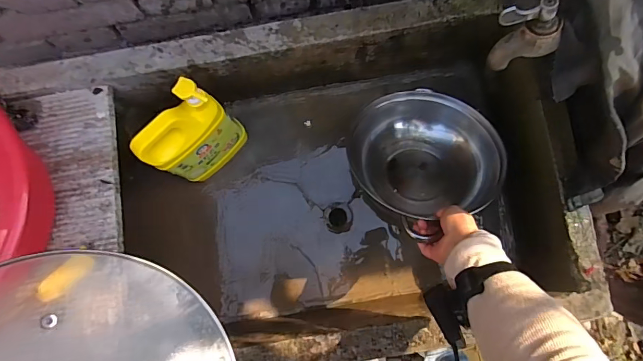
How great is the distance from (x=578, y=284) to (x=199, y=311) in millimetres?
685

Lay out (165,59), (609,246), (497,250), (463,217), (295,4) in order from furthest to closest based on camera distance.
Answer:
(609,246) > (295,4) > (165,59) > (463,217) > (497,250)

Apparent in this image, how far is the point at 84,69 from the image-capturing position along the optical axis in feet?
2.163

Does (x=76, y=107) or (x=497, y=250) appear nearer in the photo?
(x=497, y=250)

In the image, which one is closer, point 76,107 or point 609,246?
point 76,107

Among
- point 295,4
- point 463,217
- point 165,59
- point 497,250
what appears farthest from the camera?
point 295,4

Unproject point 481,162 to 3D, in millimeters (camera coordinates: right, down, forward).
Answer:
(283, -32, 690)

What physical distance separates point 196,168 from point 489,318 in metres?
0.564

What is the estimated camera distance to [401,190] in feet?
2.384

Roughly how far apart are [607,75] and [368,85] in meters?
0.535

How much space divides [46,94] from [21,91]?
0.040 meters

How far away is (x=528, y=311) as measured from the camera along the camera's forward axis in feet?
1.190

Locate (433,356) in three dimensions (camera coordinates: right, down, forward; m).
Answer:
(0.280, 0.438, 0.987)

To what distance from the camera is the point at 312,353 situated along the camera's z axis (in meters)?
0.578

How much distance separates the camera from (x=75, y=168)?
0.647 meters

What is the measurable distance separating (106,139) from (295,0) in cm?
39.7

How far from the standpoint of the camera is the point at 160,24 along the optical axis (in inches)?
29.63

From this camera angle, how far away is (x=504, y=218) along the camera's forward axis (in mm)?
760

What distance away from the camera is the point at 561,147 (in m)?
0.573

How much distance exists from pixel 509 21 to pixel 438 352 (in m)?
0.881

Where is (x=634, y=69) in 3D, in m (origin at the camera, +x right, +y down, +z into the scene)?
(0.266, -0.095, 0.323)

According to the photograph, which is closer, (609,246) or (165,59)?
(165,59)

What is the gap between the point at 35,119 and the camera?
666 mm
